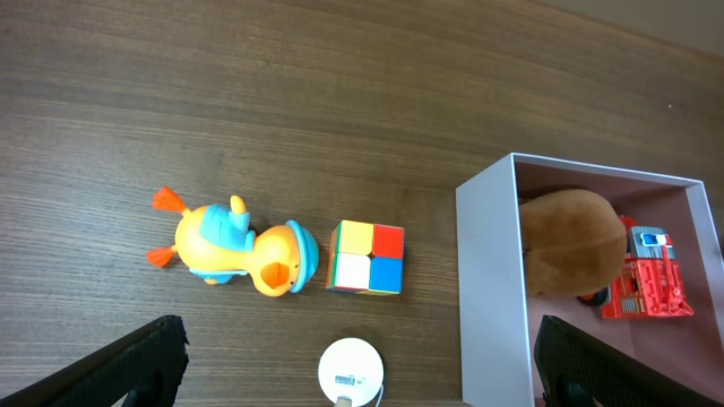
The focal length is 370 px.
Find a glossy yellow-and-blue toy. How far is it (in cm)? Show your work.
Position in the image: (222, 250)
Edge pixels: (176, 230), (317, 258)
Apparent size = √((317 − 176)² + (258 − 230)²) = 144 px
Actual size ≈ 10.0 cm
Distance = focal length × actual size ÷ apparent size = 370 × 10.0 ÷ 144 = 25.7 cm
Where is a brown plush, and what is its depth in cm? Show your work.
Position in the image: (571, 226)
Edge pixels: (569, 190), (579, 294)
Apparent size = √((579 − 569)² + (294 − 190)²) = 104 px
Actual size ≈ 8.5 cm
Distance = focal length × actual size ÷ apparent size = 370 × 8.5 ÷ 104 = 30.2 cm
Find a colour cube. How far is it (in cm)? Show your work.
Position in the image: (365, 248)
Edge pixels: (363, 293), (369, 223)
Apparent size = √((369 − 363)² + (293 − 223)²) = 70 px
Actual size ≈ 5.2 cm
Distance = focal length × actual size ÷ apparent size = 370 × 5.2 ÷ 70 = 27.5 cm
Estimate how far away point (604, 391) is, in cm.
6.9
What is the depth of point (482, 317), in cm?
29.1
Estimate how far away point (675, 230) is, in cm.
32.7
